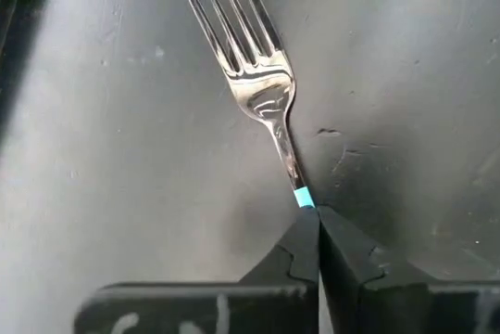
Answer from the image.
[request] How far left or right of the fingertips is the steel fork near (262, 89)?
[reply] left by 19 mm
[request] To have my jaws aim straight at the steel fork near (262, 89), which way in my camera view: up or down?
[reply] up
